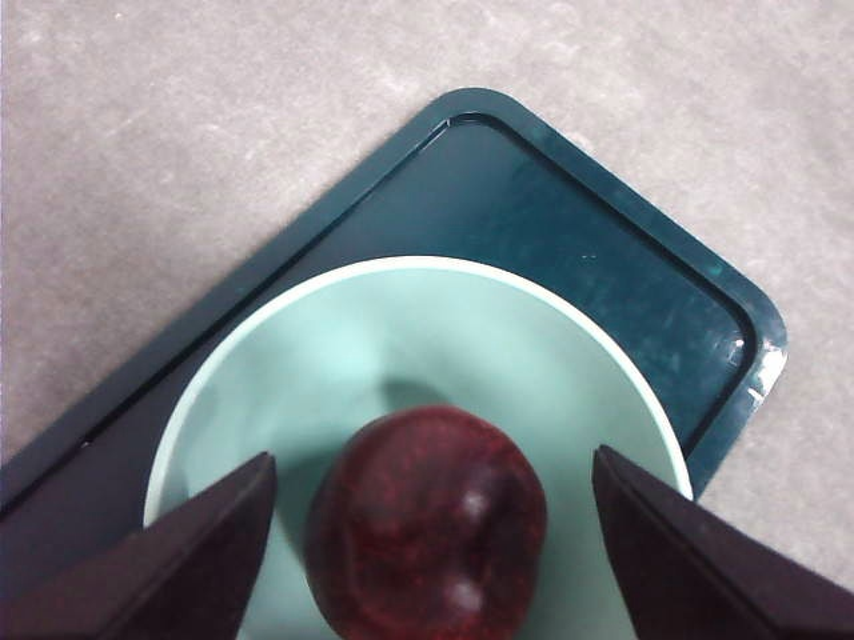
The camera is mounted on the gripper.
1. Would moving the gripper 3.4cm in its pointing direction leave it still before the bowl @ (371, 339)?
yes
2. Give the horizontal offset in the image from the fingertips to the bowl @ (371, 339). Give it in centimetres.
With respect to the gripper tips, the lateral displacement of the bowl @ (371, 339) is 2.1cm to the left.
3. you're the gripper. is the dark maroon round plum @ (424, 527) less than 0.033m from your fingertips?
yes
